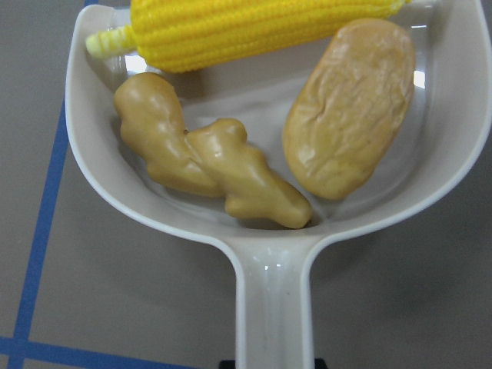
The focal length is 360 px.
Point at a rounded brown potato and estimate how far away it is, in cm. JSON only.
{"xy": [347, 113], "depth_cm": 16.0}
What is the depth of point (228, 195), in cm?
18.7
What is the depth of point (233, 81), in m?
0.218
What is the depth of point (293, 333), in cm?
13.0
